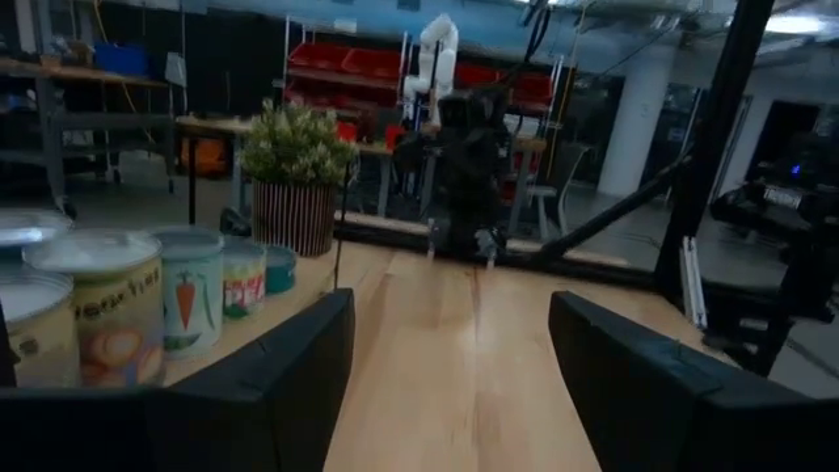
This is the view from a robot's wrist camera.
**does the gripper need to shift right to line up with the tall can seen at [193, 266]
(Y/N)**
N

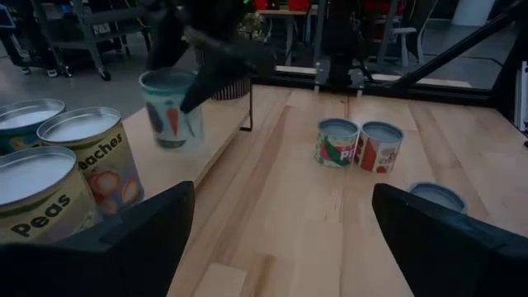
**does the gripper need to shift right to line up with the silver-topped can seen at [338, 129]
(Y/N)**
Y

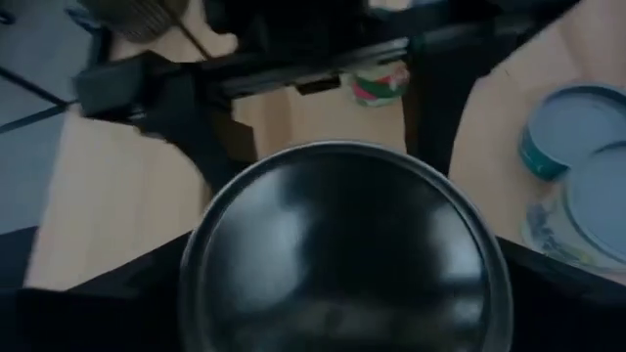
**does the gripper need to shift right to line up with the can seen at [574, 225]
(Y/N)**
Y

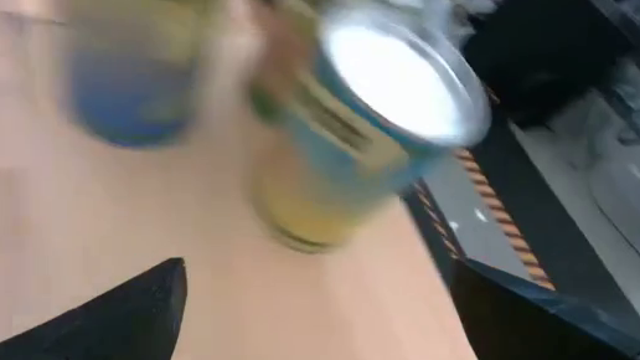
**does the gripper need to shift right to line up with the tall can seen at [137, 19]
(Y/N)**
N

